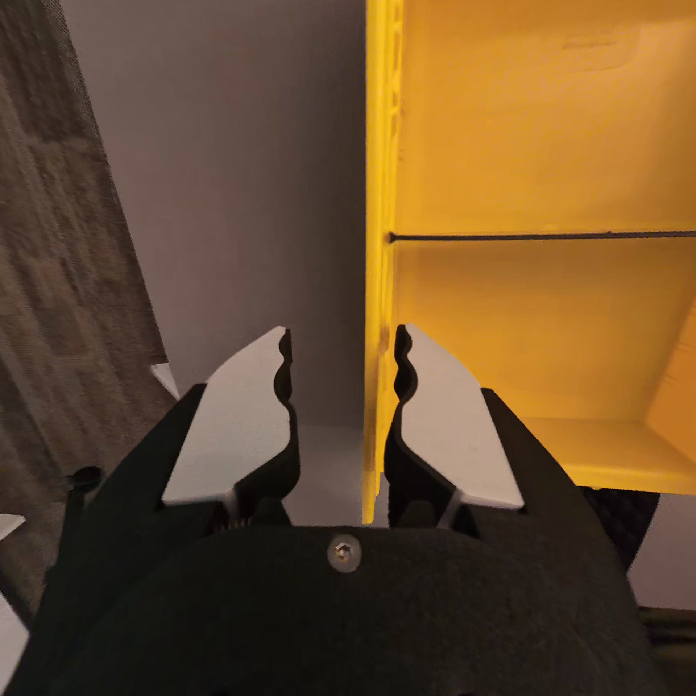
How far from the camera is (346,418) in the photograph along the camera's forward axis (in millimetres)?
245

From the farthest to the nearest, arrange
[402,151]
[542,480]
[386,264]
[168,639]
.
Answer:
[402,151]
[386,264]
[542,480]
[168,639]

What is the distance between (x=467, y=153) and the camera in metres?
0.169

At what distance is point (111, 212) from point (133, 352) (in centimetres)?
49.8

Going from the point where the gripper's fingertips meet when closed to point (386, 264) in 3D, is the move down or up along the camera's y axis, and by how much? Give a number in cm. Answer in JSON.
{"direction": "up", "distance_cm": 3.1}

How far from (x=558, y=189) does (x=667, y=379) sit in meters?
0.150

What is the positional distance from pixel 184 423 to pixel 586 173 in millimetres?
232

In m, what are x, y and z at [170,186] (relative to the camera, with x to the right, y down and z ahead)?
(-0.120, -0.109, 0.198)

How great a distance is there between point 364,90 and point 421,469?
200 mm

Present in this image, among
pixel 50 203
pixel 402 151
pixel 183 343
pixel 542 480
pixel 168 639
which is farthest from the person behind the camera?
pixel 50 203

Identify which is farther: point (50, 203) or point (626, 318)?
point (50, 203)

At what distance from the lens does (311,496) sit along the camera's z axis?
28.1 centimetres

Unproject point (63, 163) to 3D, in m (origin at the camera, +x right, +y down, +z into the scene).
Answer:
(-0.888, -0.577, 0.913)

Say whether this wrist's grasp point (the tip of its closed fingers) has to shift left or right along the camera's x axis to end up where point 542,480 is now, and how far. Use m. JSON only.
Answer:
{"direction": "right", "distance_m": 0.045}

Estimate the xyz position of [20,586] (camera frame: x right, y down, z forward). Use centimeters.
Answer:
(-206.8, 150.7, 184.4)

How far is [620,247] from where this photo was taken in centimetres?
17.6

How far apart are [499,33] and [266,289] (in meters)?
0.192

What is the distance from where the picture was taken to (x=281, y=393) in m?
0.098

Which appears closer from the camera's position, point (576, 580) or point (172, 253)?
point (576, 580)

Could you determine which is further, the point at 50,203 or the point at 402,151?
the point at 50,203

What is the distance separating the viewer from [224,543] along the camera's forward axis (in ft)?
0.164

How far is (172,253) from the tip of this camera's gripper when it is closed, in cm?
15.8

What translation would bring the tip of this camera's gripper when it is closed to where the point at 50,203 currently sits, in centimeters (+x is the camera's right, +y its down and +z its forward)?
(-98.0, -46.9, 82.0)

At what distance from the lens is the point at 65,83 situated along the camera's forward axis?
836 mm

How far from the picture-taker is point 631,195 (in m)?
0.167

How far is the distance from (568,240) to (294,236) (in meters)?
0.173

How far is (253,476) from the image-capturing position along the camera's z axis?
65 mm
